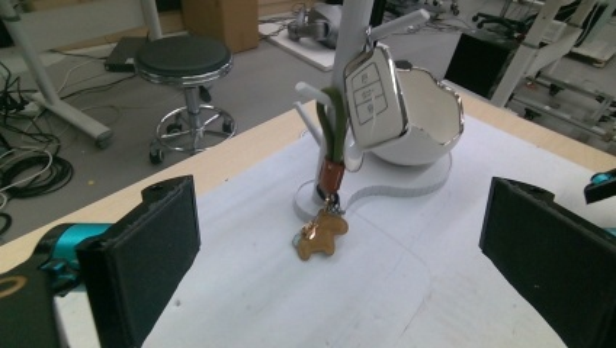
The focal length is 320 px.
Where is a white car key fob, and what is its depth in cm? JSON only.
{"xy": [377, 110], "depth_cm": 19.7}
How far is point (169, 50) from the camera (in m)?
1.056
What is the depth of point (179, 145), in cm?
130.8
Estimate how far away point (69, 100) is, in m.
1.548
